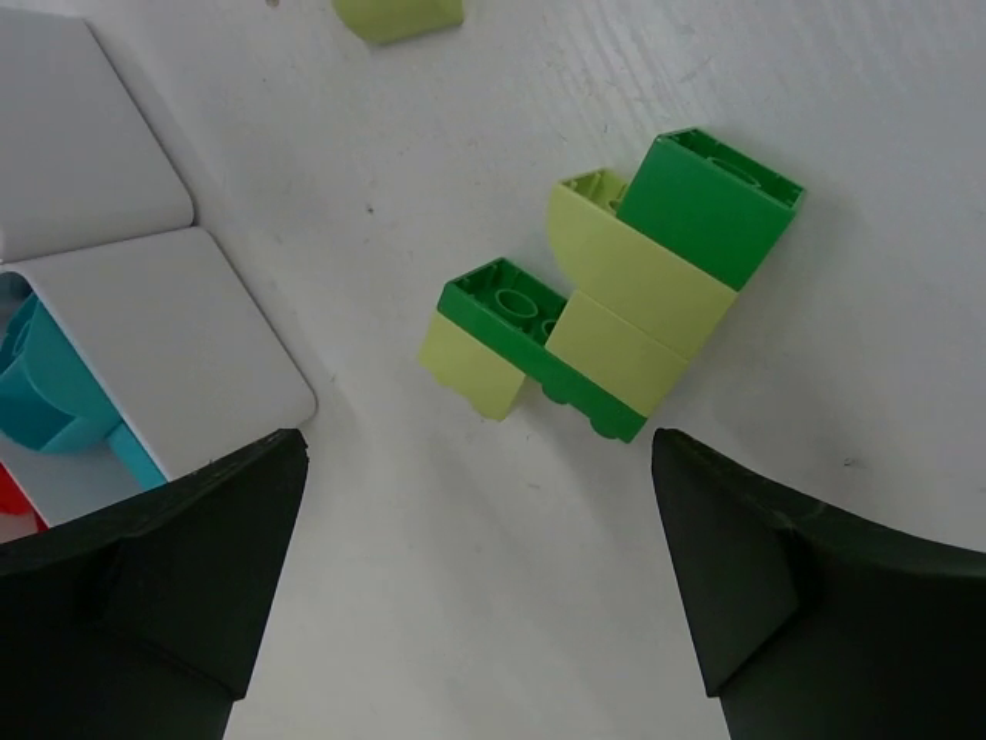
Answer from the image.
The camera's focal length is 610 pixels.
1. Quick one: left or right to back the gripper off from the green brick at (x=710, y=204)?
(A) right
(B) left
(B)
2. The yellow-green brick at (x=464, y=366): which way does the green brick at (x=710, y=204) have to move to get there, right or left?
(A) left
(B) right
(A)
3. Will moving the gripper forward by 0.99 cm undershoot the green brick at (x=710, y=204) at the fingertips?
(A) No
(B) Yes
(B)
